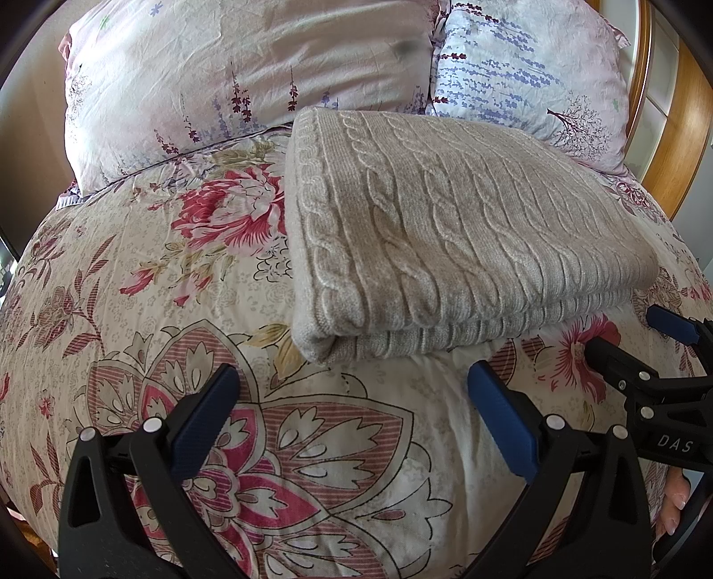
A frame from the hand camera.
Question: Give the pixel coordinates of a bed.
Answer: 133,311

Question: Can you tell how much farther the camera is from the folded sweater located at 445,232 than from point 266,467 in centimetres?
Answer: 2.8 cm

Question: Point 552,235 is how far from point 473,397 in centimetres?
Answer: 9.2 cm

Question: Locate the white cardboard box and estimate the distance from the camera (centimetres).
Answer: not found

